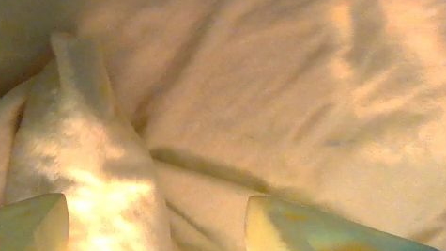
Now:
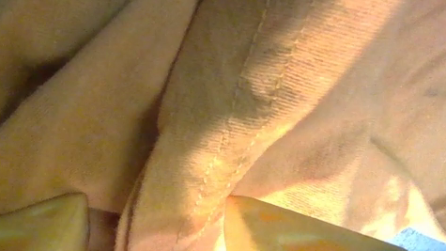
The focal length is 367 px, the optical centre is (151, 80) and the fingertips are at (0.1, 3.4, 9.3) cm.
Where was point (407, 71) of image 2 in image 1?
[288, 130]
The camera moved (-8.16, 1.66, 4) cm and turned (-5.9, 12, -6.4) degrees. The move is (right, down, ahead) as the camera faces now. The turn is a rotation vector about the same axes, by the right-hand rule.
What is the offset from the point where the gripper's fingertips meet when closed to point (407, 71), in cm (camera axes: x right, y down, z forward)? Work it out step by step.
Match in image 1: (288, 130)
Lens distortion: small
Corrected for the turn = (288, 130) rotated by (5.9, -12, 6.4) degrees = (201, 100)
Parallax in x = 201 - 407 = -206 px
Pixels from centre = 201 - 151 = 50 px
Depth = (focal length × move right - pixels from centre × move ahead) / parallax = (367 × (-8.16) - 50 × 4) / (-206) = (-2994.72 - 200) / (-206) = -3194.72 / (-206) = 15.5 cm
Right of the camera ≈ 11.0 cm
Down from the camera ≈ -0.4 cm
Offset = (right, down, depth) - fingertips = (11.0, -0.4, 15.5) - (0.1, 3.4, 9.3) = (10.9, -3.8, 6.2) cm
Between the fingers? no
